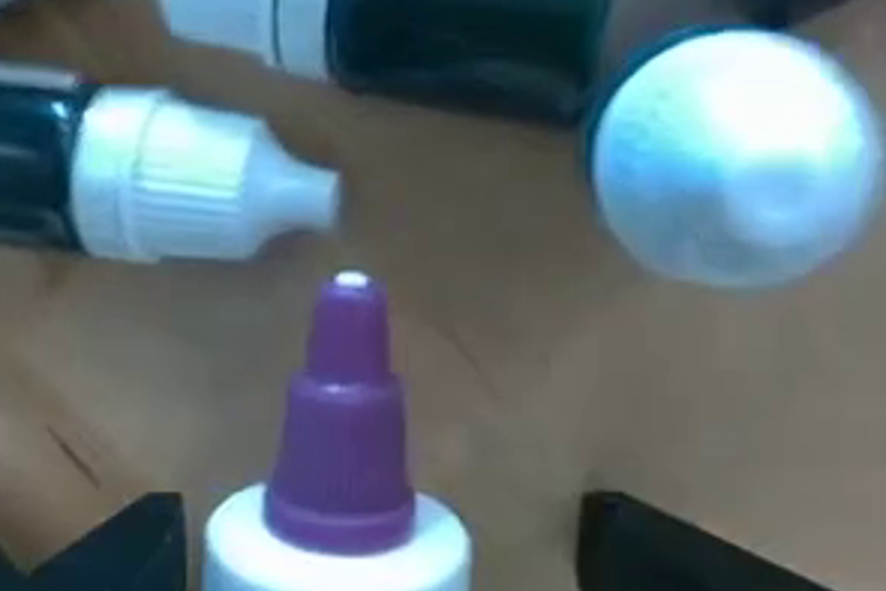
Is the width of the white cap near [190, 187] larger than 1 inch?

no

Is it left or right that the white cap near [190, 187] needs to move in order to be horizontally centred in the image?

right

